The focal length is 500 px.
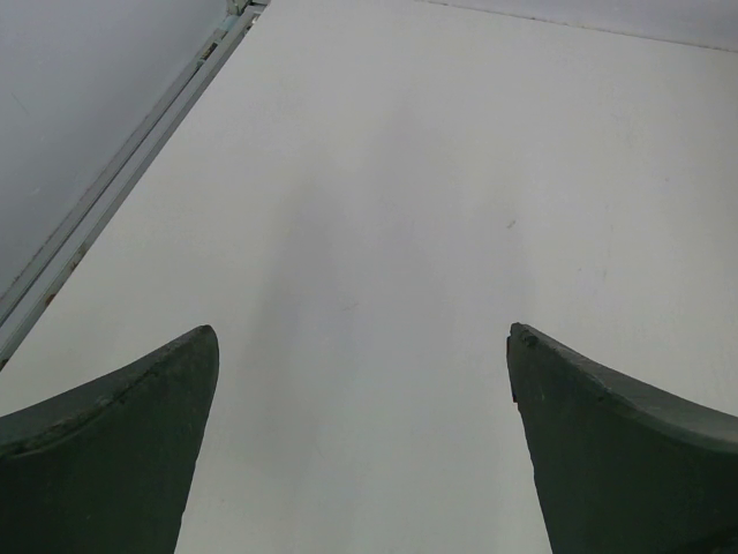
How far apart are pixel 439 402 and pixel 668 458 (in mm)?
175

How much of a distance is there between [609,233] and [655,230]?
30 millimetres

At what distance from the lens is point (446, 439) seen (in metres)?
0.234

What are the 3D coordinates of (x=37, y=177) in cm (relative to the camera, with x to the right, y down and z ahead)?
(-21.5, -6.5, 31.7)

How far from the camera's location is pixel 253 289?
11.00 inches

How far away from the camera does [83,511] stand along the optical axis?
0.076 metres

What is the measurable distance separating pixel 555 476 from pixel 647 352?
18.1 centimetres

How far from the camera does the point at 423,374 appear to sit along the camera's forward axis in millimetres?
253

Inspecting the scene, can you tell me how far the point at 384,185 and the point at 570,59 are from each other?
217 mm

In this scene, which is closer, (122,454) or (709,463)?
(709,463)

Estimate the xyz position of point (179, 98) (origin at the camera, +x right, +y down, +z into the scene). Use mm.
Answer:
(-154, -144, 399)

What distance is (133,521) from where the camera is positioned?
9.3 centimetres

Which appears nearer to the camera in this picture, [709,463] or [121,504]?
[709,463]

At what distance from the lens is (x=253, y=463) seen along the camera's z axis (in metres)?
0.225

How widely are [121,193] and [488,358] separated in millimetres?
264

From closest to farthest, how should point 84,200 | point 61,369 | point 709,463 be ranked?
point 709,463 → point 61,369 → point 84,200

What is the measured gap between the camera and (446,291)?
28.2cm

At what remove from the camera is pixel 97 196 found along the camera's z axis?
344 millimetres

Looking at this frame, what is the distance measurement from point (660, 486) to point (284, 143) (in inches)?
12.51

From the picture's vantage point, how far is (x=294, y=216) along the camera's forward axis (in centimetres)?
31.1

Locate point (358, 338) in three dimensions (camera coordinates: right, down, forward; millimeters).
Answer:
(-6, 33, 263)

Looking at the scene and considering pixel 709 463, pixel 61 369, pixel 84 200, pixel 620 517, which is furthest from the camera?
pixel 84 200

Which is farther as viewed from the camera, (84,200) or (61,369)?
(84,200)
